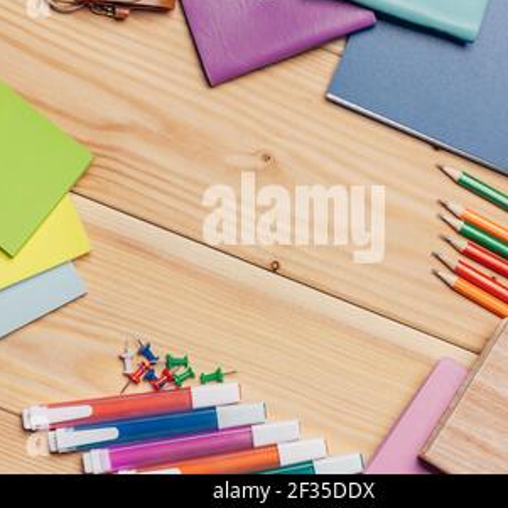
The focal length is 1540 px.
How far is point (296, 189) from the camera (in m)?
0.857
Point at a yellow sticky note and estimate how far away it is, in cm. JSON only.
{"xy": [2, 265], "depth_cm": 83.3}
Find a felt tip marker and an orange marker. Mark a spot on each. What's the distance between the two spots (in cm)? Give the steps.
Felt tip marker: pixel (154, 427), depth ≈ 83.0 cm
Orange marker: pixel (247, 459), depth ≈ 82.9 cm
Offset across the image ≈ 5.3 cm
Depth offset = 83.0 − 82.9 = 0.1 cm
Total distance = √(offset across the image² + depth offset²) = √(5.3² + 0.1²) = 5.3 cm
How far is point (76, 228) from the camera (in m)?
0.841
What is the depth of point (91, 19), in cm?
85.3
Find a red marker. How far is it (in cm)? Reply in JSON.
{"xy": [129, 405], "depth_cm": 83.1}
